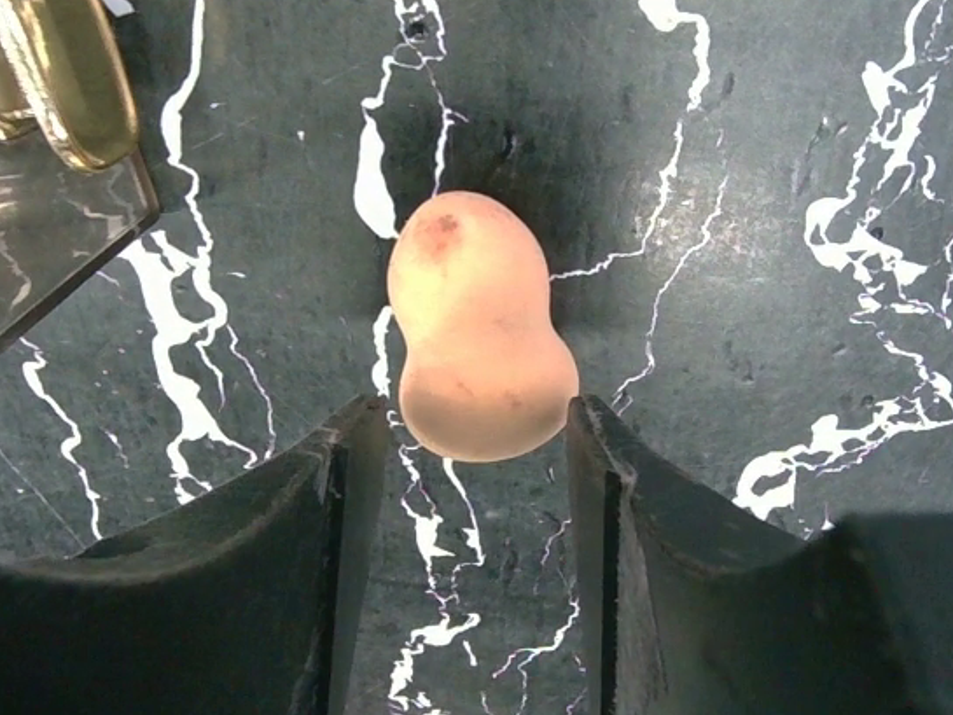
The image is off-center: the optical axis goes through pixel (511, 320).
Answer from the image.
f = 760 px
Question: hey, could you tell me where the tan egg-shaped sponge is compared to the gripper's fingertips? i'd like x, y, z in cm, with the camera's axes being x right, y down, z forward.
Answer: (0.1, -1.7, 0.0)

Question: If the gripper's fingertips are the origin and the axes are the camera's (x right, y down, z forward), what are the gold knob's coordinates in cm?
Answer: (-6.2, -6.2, -3.3)

